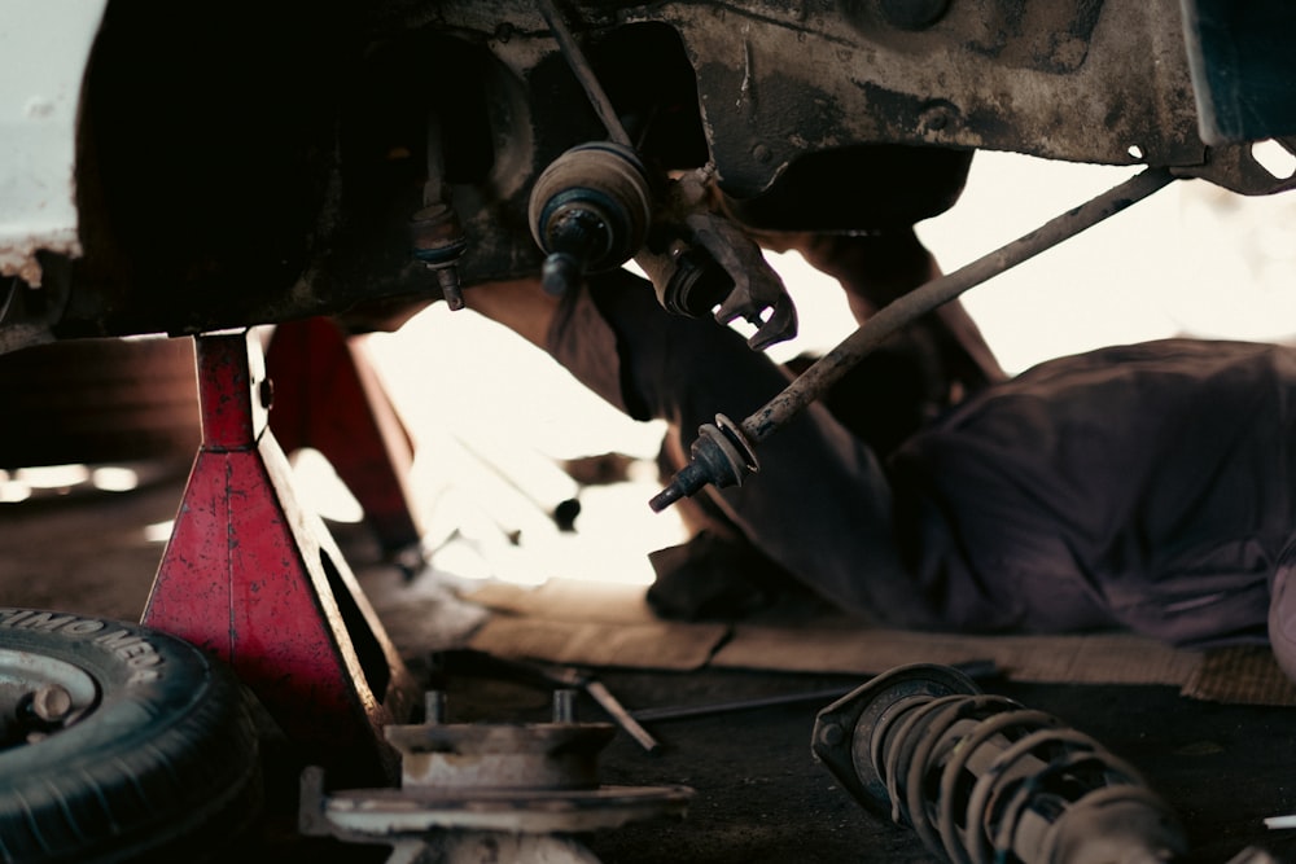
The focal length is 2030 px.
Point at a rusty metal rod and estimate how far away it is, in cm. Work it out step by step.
Location: (897, 320)
Opposite edges: (648, 503), (1165, 169)
Apparent size = √((1165 - 648)² + (503 - 169)²) = 616 px
Real size ≈ 42.9 cm
Distance = focal length · real size / apparent size = 2030 · 42.9 / 616 = 141.4 cm
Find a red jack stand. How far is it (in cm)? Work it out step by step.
Location: (274, 580)
Opposite edges: (196, 340), (355, 779)
Apparent size = √((355 - 196)² + (779 - 340)²) = 467 px
Real size ≈ 35.5 cm
Distance = focal length · real size / apparent size = 2030 · 35.5 / 467 = 154.3 cm
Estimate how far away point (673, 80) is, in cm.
160.4
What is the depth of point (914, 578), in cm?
187.0
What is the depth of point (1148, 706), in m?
1.691
